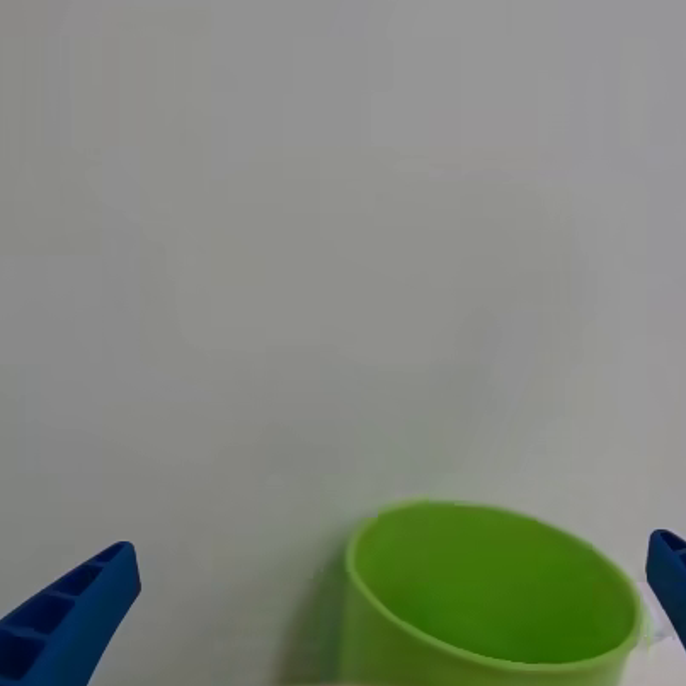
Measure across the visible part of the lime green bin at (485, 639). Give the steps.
Real span ≈ 15.3 cm
Opposite edges: (344, 559), (618, 684)
Span in the image = sqrt((618 - 344)^2 + (684 - 559)^2) = 301 px
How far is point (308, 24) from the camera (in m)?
0.307
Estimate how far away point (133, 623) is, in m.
0.348
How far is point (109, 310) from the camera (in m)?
0.296
